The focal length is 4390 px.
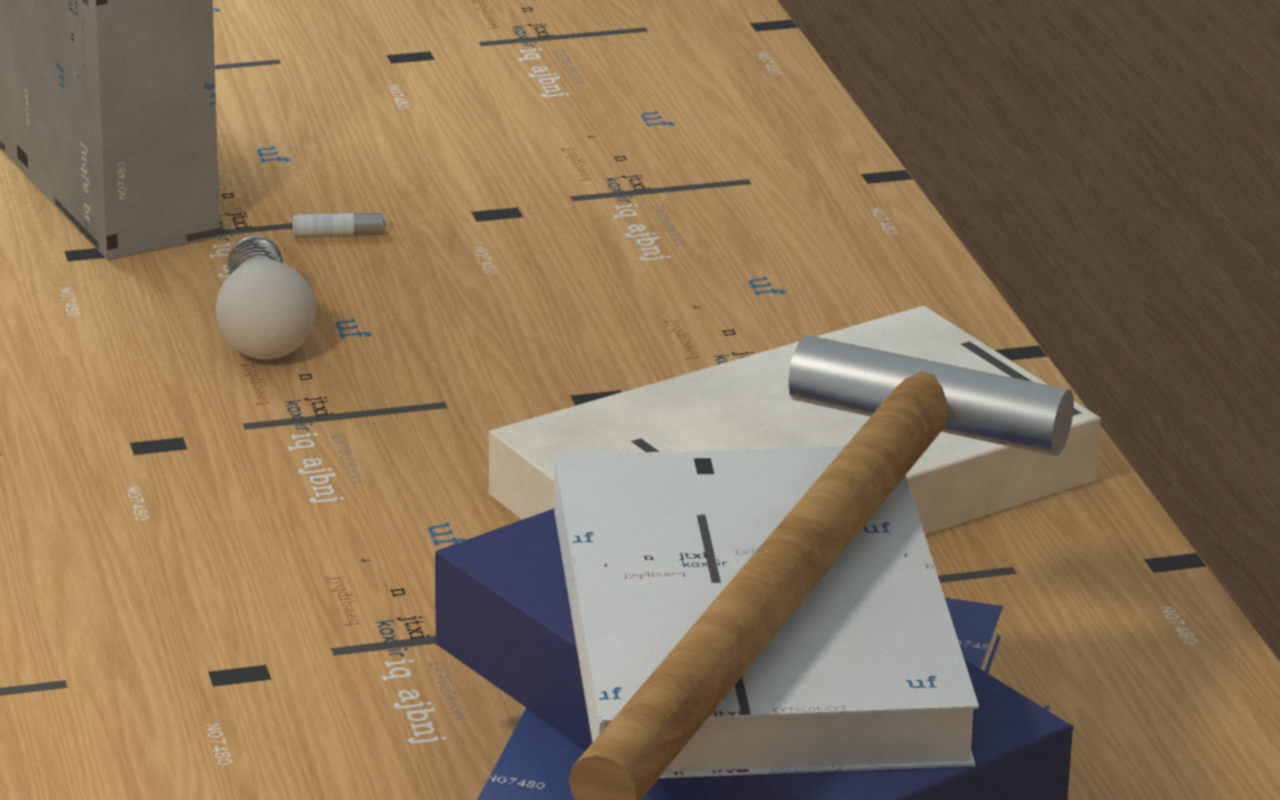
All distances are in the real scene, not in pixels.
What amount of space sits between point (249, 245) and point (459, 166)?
0.636ft

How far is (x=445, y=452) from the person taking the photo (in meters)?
1.943

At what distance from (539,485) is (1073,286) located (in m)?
2.398

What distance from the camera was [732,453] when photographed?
1714 millimetres

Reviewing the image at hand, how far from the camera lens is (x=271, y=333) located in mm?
1996

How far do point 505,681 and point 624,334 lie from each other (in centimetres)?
39.8

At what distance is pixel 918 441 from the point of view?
1689 mm

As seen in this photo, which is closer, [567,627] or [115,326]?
[567,627]

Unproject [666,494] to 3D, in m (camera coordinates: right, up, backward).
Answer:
(0.010, -0.036, -1.684)

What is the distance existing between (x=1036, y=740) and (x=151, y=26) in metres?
0.683

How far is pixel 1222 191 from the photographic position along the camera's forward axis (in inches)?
173.86

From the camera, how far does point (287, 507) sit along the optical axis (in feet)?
6.223

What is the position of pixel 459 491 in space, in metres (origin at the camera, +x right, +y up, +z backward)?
(-0.079, -0.040, -1.912)

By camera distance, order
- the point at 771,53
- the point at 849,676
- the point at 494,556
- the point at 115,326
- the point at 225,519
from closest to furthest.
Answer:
the point at 849,676
the point at 494,556
the point at 225,519
the point at 115,326
the point at 771,53

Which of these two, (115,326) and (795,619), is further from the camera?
(115,326)

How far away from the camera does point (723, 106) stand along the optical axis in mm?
2285

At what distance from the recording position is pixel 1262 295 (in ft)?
13.802
